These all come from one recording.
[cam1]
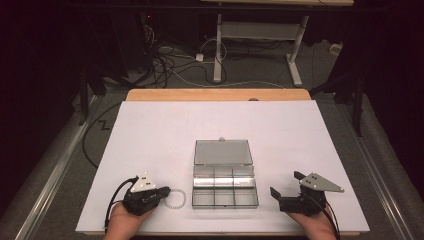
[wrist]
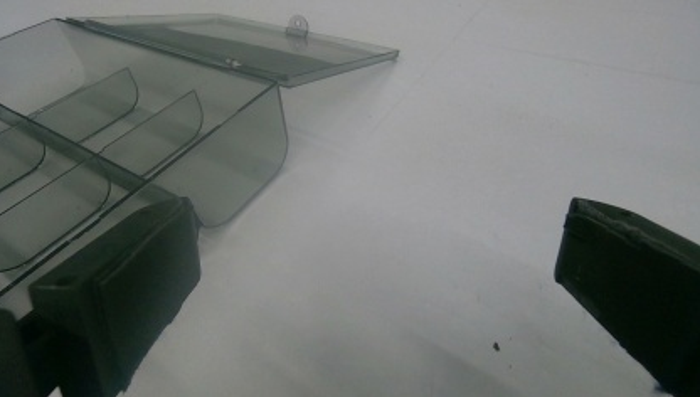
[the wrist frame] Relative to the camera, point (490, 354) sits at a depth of 119 mm.
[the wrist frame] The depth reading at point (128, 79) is 218 mm.
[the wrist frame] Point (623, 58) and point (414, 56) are 138 mm apart.
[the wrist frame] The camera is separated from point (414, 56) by 260 mm.
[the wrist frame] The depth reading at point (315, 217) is 162 mm.
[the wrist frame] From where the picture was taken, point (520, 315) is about 127 mm away.
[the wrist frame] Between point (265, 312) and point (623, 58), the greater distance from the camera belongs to point (623, 58).
